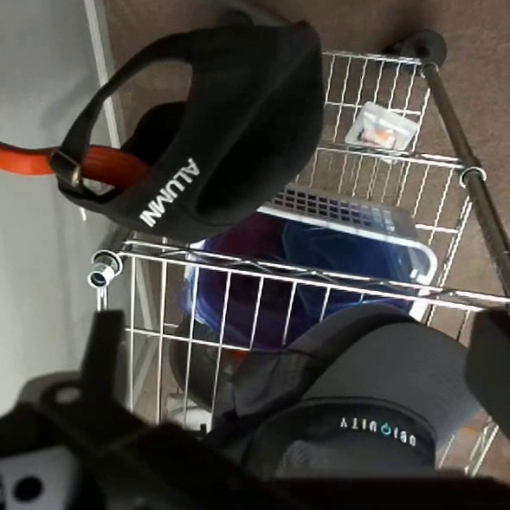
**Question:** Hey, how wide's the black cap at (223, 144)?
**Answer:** 4.7 inches

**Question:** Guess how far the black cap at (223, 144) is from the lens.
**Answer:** 14.6 inches

